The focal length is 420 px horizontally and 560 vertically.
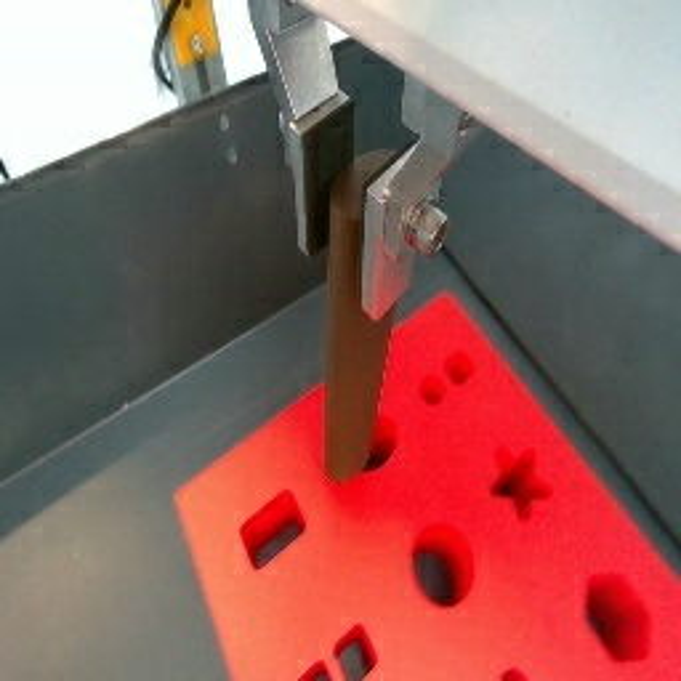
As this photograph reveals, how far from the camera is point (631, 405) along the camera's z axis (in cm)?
30.5

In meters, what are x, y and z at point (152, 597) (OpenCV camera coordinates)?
(-0.122, 0.131, 0.279)

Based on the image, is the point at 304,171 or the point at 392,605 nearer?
the point at 304,171

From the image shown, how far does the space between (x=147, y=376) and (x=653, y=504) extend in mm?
392

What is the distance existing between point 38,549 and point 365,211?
1.022ft

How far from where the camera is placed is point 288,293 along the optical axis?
1.255ft

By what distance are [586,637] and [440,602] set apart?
3.19 inches

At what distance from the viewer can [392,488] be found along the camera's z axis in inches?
10.24

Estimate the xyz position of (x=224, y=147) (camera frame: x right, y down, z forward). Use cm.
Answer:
(-8.0, -10.7, 30.6)

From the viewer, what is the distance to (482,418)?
0.919 feet

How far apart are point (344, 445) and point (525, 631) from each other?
0.12m

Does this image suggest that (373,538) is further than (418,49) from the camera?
Yes

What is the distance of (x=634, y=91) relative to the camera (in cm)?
5.7

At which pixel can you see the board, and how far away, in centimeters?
(530, 573), 23.6 centimeters

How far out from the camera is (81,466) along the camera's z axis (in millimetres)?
321

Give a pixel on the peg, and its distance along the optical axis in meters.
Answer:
(352, 349), 0.177 meters

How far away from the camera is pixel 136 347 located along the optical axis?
12.94 inches

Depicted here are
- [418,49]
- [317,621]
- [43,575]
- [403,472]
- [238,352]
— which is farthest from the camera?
[238,352]

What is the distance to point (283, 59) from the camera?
0.381 ft
